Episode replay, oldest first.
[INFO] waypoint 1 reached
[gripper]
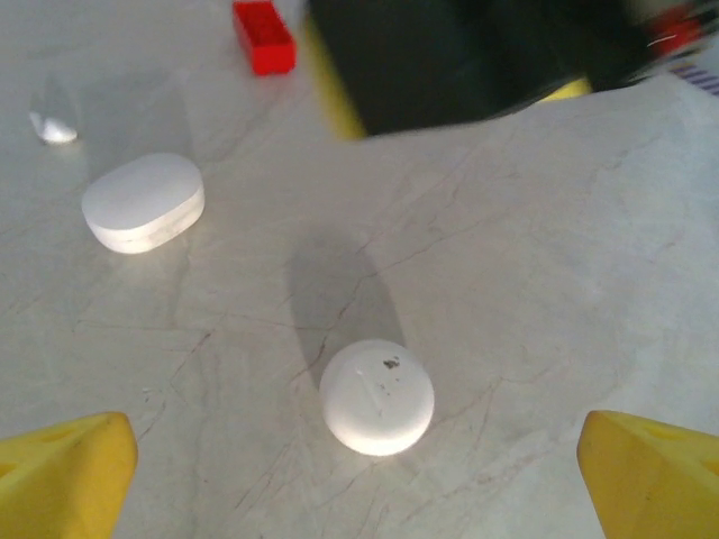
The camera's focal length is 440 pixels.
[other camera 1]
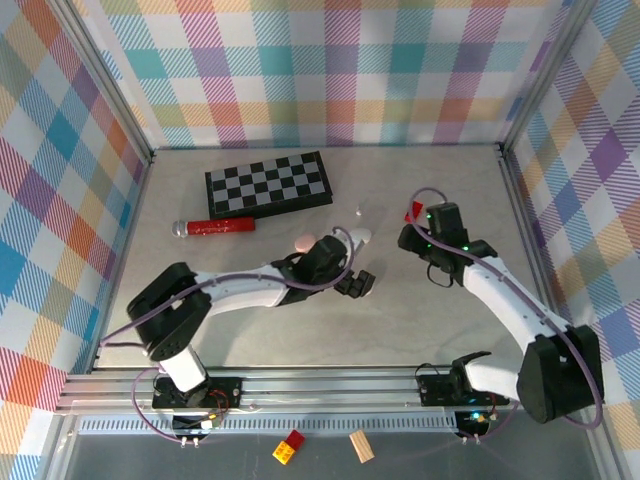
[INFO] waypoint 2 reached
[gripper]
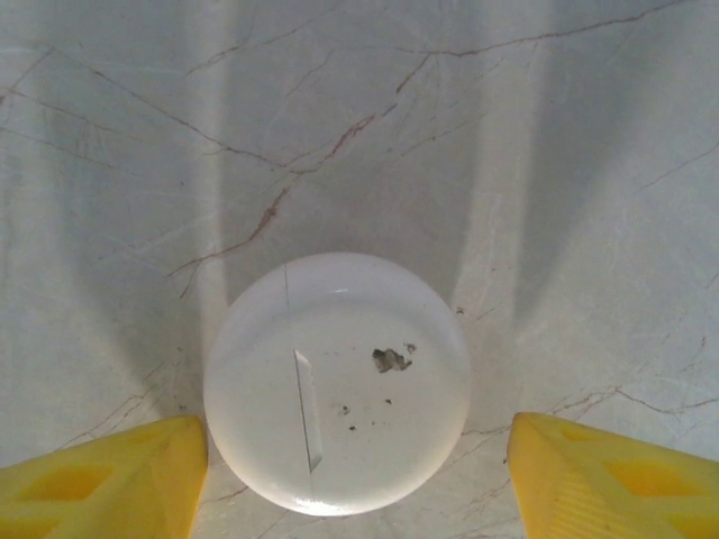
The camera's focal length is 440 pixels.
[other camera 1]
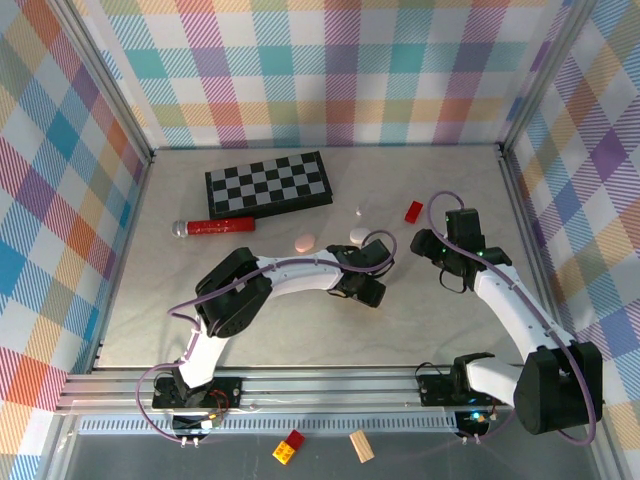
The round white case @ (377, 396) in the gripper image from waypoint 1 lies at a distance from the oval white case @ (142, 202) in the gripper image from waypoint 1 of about 142 millimetres.
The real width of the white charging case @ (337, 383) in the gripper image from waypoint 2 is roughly 48 millimetres.
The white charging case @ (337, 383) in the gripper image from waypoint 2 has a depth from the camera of 74 millimetres.
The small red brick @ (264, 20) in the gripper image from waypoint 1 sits 321 millimetres from the camera.
